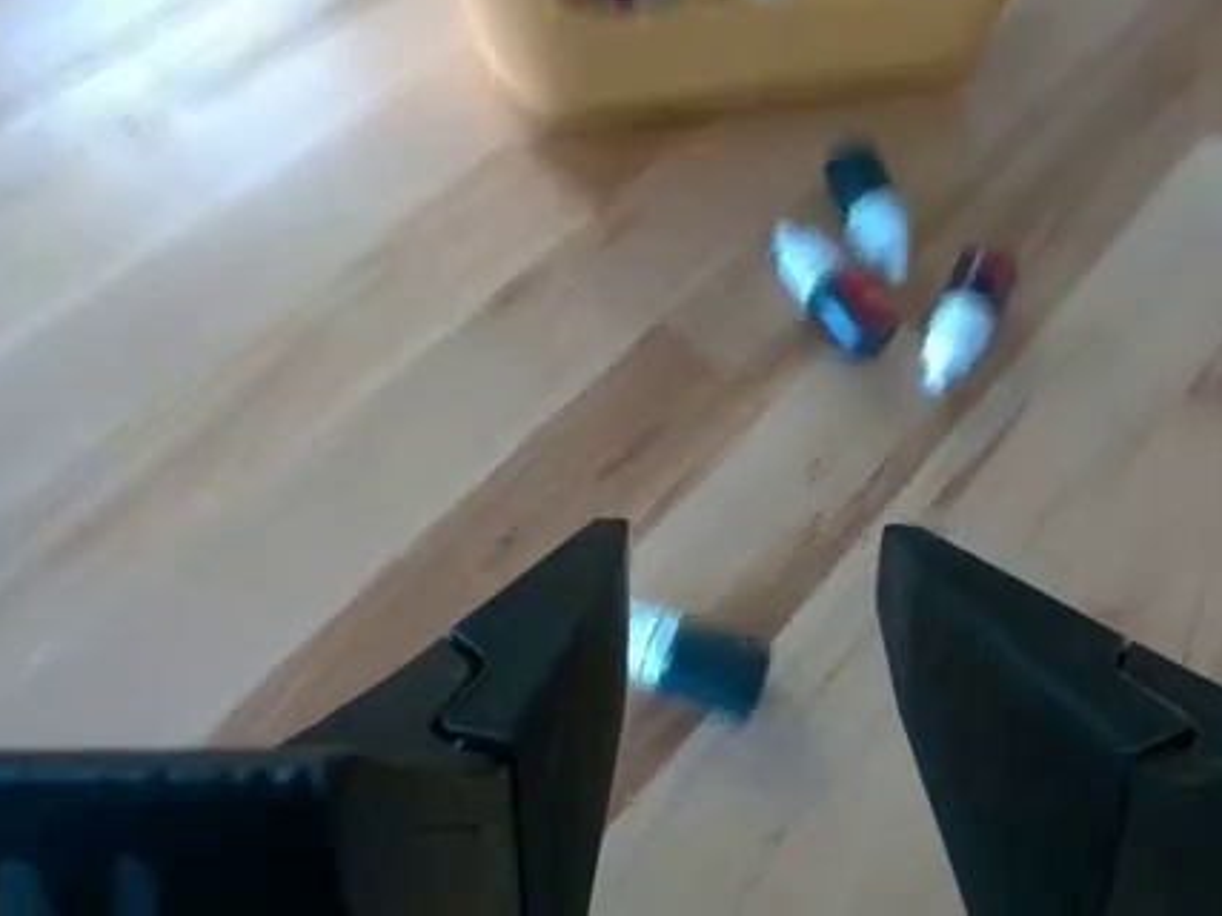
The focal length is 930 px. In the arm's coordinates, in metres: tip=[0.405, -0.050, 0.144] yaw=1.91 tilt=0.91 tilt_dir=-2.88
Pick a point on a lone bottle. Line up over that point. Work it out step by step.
Lone bottle: pixel (693, 659)
Going straight down, the gripper lands at: (673, 781)
Gap right in the image ≈ 0.004 m
Gap up in the image ≈ 0.025 m
Image right, in the arm's axes = (cos(yaw), sin(yaw)) = (cos(1.91), sin(1.91)) = (-0.333, 0.943)
Image up, in the arm's axes = (-sin(yaw), cos(yaw)) = (-0.943, -0.333)
Move = gap right × image right + gap up × image up = 0.004 × (-0.333, 0.943) + 0.025 × (-0.943, -0.333) = (-0.025, -0.005) m
New position = tip + move = (0.405, -0.050) + (-0.025, -0.005) = (0.380, -0.055) m
Distance to move = √((-0.025)² + (-0.005)²) = 0.025 m
Lined up before the move (within 0.02 m)? 0.025 ≥ 0.02, so no
